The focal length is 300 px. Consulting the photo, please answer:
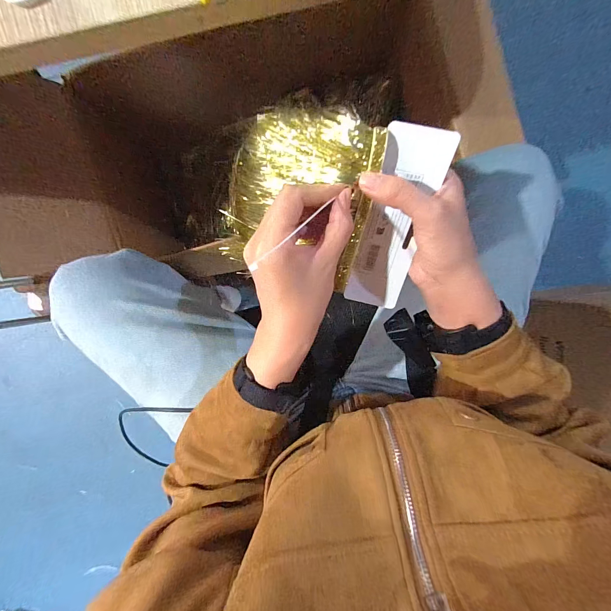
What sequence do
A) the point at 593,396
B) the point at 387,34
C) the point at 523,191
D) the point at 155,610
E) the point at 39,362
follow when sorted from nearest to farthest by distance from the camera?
the point at 155,610, the point at 523,191, the point at 387,34, the point at 593,396, the point at 39,362

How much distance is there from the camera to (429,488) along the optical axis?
204 mm

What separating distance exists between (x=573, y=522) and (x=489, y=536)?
0.047 metres

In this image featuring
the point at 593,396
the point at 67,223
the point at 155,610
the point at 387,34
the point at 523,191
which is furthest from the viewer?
the point at 593,396

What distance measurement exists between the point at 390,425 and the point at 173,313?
0.325 meters

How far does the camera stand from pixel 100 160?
21.00 inches

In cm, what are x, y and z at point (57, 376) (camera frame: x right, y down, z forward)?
(-102.1, 29.0, 123.6)

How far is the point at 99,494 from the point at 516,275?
5.552 feet

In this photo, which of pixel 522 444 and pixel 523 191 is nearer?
pixel 522 444

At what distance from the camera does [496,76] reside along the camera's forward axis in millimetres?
563

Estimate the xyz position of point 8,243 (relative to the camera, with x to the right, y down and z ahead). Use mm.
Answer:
(-430, -89, 436)

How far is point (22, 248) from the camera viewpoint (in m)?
0.450

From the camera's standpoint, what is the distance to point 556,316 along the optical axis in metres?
0.791

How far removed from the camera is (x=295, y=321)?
0.248 meters

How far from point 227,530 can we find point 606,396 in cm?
88.0

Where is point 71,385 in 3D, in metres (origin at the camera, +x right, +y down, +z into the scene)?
(-0.993, 0.338, 1.275)

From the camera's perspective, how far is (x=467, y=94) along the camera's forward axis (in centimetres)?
55.2

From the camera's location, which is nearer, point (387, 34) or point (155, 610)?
point (155, 610)

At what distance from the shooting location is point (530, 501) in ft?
0.616

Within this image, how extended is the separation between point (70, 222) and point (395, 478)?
0.590 meters

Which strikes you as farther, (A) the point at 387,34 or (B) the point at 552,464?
(A) the point at 387,34

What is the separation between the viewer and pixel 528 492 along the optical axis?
0.191 meters

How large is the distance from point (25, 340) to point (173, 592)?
1379mm
